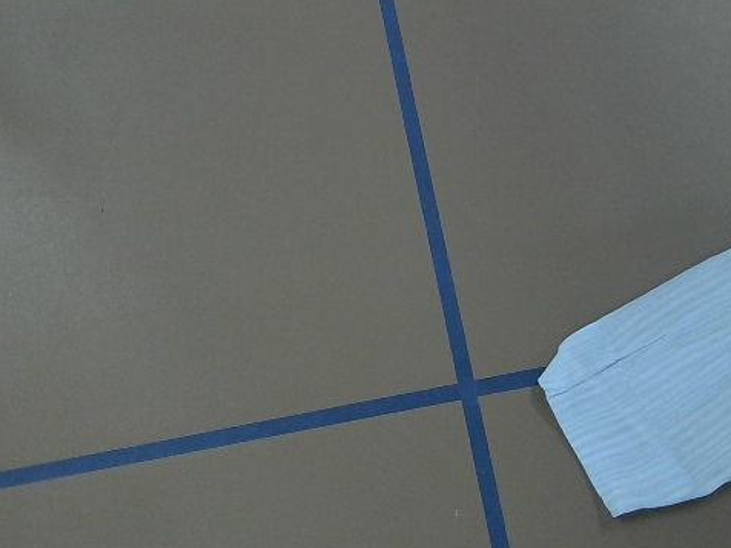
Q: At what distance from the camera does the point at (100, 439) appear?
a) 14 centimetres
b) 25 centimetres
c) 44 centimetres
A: c
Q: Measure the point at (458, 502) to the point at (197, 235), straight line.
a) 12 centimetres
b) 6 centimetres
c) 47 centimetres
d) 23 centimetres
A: d
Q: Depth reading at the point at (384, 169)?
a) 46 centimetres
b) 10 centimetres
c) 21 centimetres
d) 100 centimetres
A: a
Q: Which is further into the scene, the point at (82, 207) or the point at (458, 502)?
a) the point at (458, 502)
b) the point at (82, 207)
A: b
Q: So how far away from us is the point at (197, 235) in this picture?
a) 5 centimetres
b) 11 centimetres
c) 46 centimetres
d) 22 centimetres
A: c
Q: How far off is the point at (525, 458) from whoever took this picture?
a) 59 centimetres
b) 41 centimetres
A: b
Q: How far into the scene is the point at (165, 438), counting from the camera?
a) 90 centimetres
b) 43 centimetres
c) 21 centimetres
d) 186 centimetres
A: b
